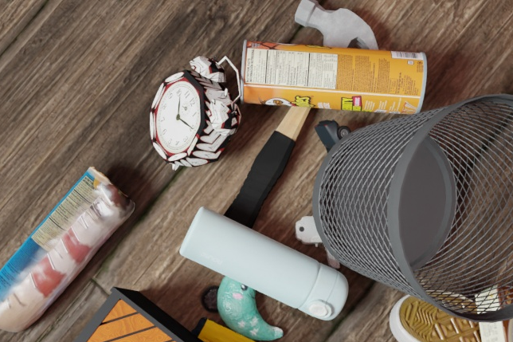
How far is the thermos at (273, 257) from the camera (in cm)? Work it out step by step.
Edges: (188, 228), (345, 304)
Physical span across the line of sight ≈ 21.2 cm
Apparent span = √((345 - 188)² + (304 - 228)²) = 174 px
Focal length ≈ 730 px
Distance from the camera = focal length × physical span / apparent span = 730 × 21.2 / 174 = 88.9 cm
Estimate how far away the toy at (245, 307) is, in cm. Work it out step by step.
Edges: (224, 277), (269, 341)
Physical span across the line of sight ≈ 10.0 cm
Apparent span = √((269 - 224)² + (341 - 277)²) = 78 px
Distance from the camera = focal length × physical span / apparent span = 730 × 10.0 / 78 = 93.6 cm
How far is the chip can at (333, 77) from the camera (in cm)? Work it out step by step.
Edges: (240, 71), (425, 84)
Physical span across the line of sight ≈ 22.5 cm
Apparent span = √((425 - 240)² + (84 - 71)²) = 185 px
Distance from the camera = focal length × physical span / apparent span = 730 × 22.5 / 185 = 88.8 cm
